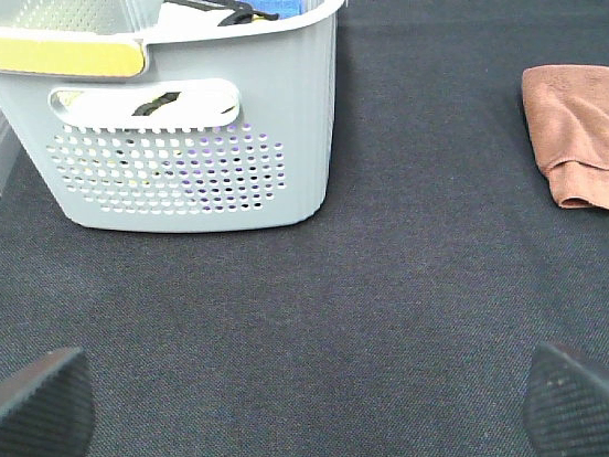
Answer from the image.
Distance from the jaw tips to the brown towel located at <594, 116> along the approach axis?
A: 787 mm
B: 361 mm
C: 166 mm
B
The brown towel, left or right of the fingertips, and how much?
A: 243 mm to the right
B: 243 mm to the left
A
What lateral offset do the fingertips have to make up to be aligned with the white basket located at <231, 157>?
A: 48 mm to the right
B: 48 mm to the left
B
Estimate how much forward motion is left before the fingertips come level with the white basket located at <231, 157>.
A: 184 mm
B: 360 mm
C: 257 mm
C
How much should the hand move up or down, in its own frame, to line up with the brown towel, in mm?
7 mm up
